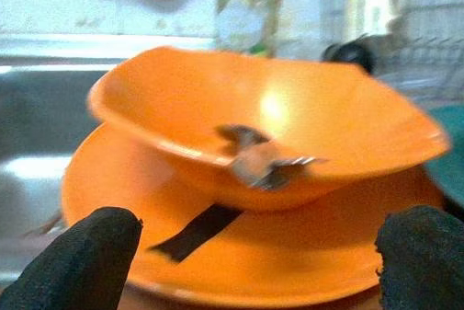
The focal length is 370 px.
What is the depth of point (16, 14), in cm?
56.1
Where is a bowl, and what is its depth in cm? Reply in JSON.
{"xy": [350, 106], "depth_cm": 25.5}
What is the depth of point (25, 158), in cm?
54.7
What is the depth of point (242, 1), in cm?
44.3
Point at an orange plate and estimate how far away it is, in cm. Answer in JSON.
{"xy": [309, 254], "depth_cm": 18.1}
